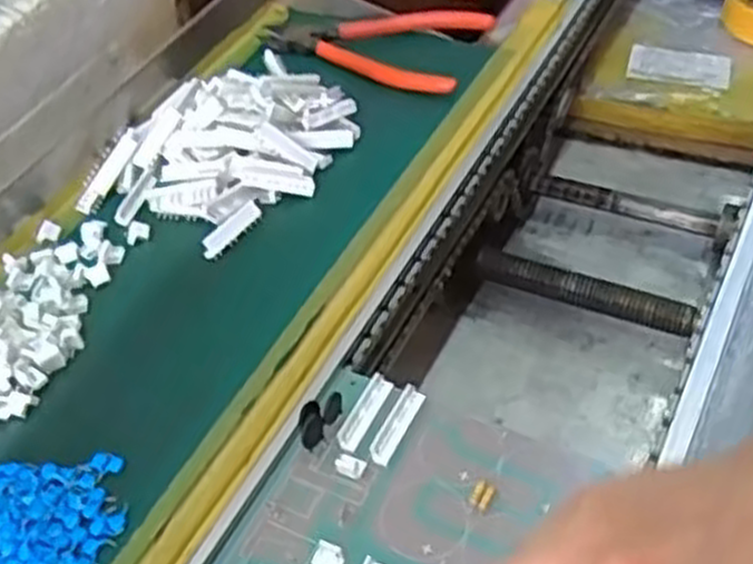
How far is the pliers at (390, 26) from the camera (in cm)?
58.0
